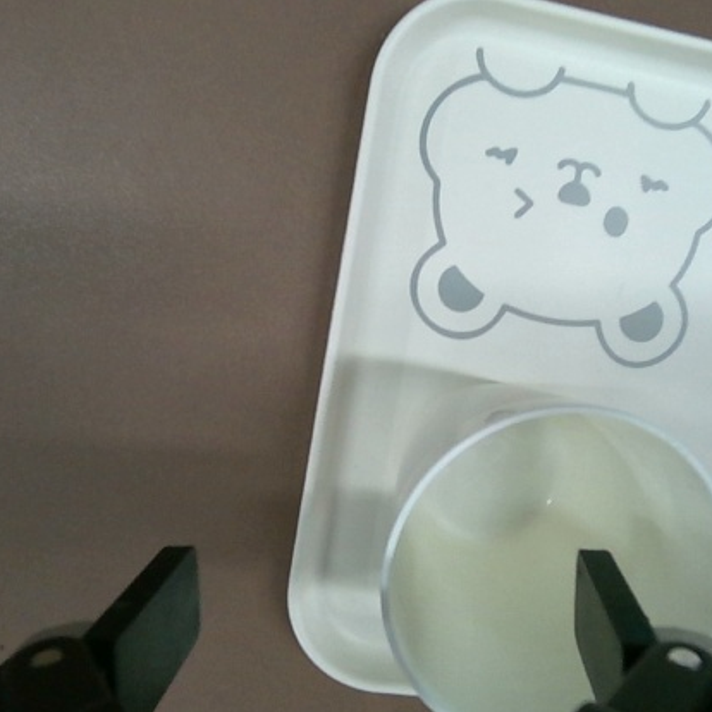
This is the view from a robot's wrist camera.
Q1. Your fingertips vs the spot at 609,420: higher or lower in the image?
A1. In the image, the fingertips appear lower than the spot at 609,420.

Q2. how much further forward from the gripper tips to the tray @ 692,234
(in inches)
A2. 2.5in or so.

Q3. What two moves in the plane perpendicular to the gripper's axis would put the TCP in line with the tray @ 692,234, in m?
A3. Go 0.097m right and 0.090m up.

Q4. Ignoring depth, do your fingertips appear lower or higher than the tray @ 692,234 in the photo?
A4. In the photo, the fingertips appear lower than the tray @ 692,234.

